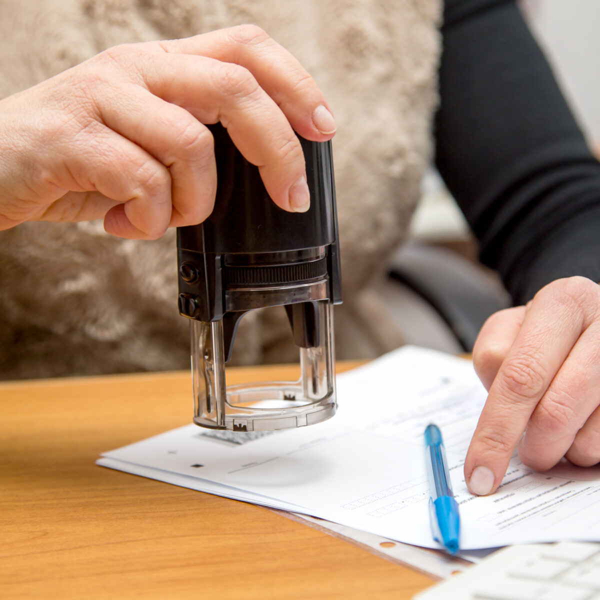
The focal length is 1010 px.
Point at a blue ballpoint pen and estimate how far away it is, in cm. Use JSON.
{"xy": [441, 493], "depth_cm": 36.4}
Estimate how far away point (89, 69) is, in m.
0.376
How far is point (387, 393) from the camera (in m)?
0.506
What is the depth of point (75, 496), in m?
0.392
